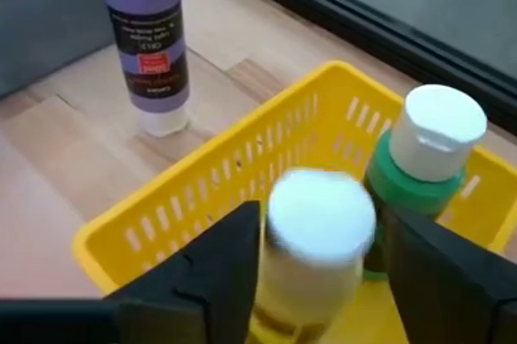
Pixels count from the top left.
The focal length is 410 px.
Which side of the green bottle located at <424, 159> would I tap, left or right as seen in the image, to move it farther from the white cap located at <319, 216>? left
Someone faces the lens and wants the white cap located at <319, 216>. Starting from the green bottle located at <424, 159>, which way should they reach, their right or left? right
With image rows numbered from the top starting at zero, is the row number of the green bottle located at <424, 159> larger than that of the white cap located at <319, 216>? no
